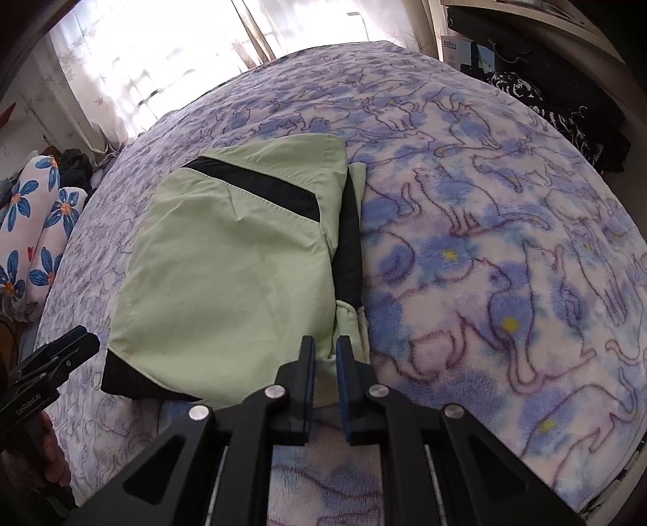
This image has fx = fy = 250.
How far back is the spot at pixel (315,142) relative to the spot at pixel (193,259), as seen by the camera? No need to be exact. About 40 millimeters
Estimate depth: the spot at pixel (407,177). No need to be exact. About 236 millimeters
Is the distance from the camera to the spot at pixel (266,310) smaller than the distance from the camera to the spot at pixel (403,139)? Yes
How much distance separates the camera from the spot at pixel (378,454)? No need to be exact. About 123 millimeters
